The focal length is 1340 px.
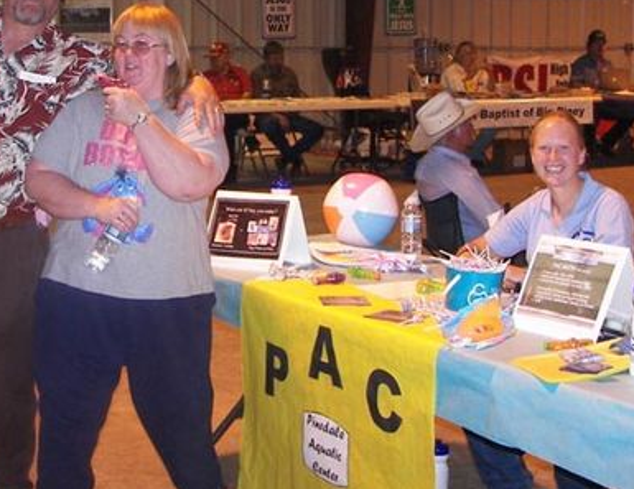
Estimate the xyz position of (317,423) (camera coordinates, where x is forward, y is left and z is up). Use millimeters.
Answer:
(3398, 0, -454)

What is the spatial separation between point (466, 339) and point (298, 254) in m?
1.03

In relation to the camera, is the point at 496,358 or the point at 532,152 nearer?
the point at 496,358

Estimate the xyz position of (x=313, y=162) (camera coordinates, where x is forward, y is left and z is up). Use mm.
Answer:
(13729, 33, 843)

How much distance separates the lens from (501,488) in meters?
3.85

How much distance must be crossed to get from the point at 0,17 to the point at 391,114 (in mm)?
9151

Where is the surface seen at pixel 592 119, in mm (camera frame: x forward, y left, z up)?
(12770, -2638, 1201)

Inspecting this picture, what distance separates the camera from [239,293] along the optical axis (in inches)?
147

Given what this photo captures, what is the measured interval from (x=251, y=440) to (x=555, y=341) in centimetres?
109

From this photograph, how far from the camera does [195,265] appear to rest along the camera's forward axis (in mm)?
3399

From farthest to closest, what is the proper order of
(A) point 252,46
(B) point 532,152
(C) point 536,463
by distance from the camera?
(A) point 252,46 > (C) point 536,463 > (B) point 532,152

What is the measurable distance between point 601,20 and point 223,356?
497 inches

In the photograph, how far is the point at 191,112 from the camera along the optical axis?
3373 millimetres

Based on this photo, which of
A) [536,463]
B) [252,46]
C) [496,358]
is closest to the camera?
[496,358]

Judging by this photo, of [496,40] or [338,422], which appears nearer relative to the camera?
[338,422]

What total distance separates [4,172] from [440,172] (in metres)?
1.92

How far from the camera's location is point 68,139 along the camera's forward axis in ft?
11.0

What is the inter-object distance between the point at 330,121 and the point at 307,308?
1143 centimetres

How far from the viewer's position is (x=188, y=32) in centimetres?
1402

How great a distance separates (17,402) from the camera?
3720mm

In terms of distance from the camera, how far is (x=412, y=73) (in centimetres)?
1327

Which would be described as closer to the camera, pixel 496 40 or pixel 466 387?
pixel 466 387

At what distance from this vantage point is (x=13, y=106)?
354 centimetres
